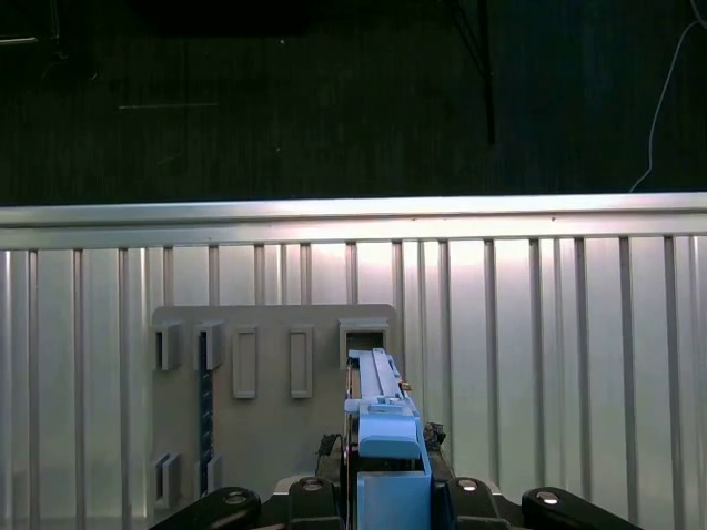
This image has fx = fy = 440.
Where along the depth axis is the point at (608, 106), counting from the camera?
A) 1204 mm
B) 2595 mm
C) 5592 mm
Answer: A
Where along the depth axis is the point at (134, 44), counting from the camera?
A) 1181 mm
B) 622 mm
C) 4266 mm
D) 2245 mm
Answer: A
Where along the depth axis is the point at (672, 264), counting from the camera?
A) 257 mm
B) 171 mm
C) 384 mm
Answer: C
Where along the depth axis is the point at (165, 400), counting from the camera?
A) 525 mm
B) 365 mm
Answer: B
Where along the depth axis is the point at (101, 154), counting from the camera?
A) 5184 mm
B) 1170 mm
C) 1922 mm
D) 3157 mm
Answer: B
